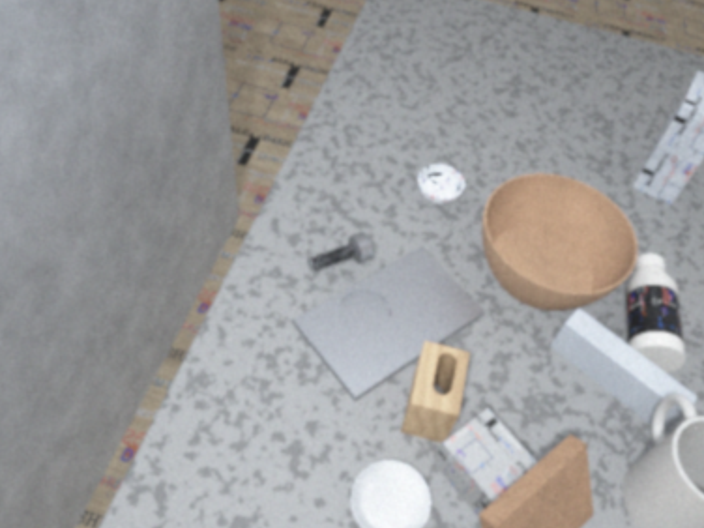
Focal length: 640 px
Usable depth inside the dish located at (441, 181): 1.6 centimetres
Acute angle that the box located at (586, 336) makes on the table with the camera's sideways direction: 45°
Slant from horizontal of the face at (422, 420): 90°
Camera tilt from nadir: 38°
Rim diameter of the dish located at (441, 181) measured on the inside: 4.7 centimetres
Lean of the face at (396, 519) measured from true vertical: 89°
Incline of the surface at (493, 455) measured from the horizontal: 0°
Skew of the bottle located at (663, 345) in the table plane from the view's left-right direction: 77°
